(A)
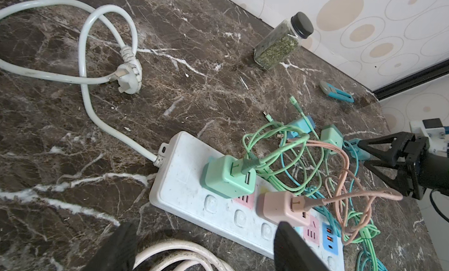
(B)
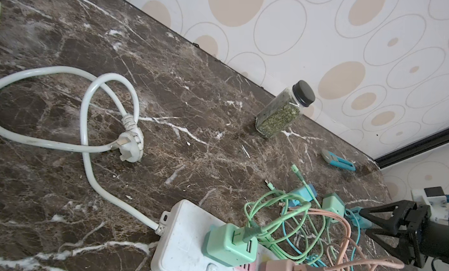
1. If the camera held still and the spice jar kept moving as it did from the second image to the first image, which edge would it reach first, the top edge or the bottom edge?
The top edge
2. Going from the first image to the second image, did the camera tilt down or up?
Up
